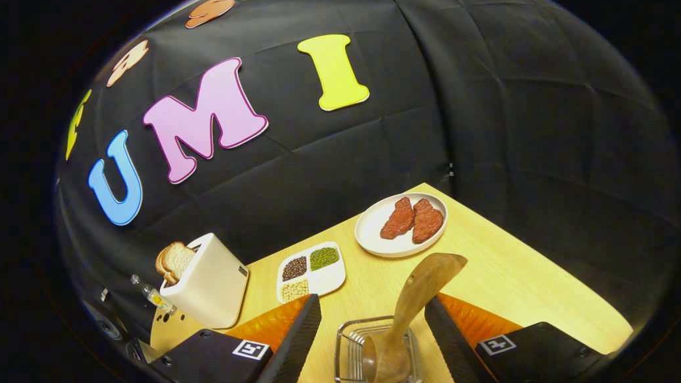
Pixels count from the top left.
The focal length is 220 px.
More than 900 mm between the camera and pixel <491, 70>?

No.

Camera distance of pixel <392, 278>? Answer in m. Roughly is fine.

0.32 m.

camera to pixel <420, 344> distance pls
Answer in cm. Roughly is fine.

19 cm.

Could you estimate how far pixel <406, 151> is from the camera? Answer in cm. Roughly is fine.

69 cm.

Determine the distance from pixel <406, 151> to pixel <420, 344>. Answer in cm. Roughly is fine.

65 cm.

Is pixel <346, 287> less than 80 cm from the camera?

Yes.

